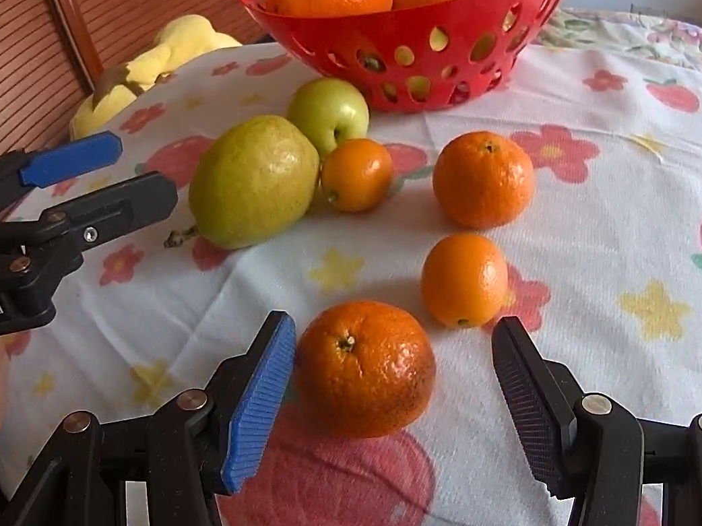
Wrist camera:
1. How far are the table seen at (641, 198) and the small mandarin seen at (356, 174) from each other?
14.9 cm
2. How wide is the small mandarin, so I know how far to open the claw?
3.7 cm
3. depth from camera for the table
19.2 cm
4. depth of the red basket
19.7 cm
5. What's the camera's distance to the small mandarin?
19.6 cm
